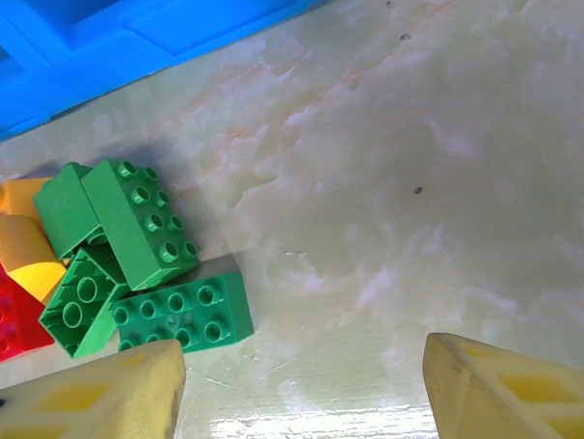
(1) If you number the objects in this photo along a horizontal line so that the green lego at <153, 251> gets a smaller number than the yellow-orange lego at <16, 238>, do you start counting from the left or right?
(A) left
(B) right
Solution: B
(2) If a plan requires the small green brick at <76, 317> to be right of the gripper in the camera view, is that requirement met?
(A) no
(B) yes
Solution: A
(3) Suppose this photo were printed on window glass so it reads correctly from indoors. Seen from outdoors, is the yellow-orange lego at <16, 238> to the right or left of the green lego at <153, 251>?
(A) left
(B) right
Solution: B
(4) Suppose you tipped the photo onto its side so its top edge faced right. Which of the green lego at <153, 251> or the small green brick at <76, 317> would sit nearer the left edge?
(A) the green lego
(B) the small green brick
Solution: B
